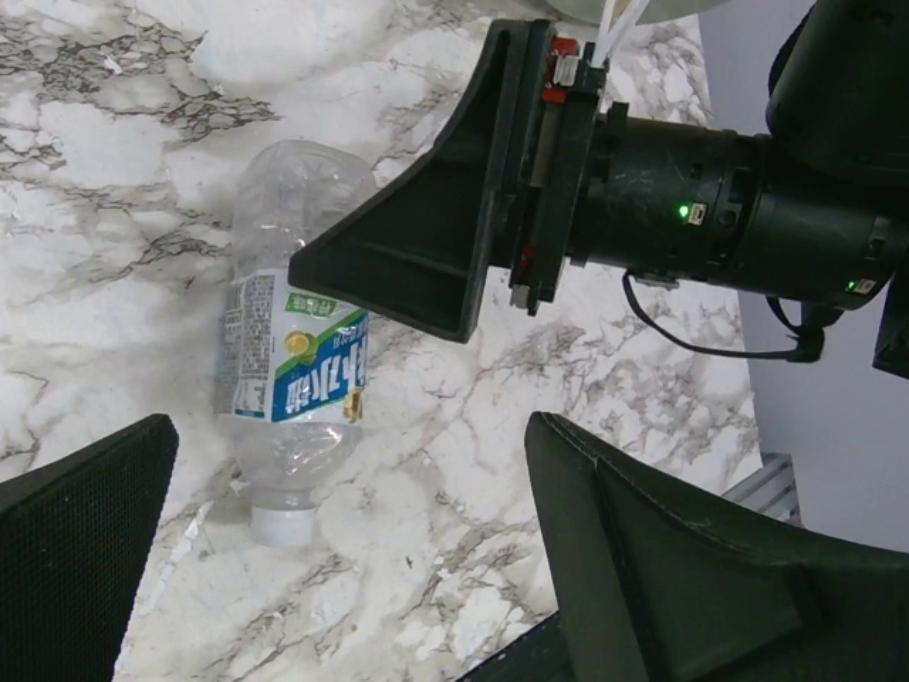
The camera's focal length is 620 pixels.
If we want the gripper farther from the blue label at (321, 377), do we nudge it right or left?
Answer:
right
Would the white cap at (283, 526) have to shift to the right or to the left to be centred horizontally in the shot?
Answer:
right
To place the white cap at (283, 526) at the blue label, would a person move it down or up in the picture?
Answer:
up
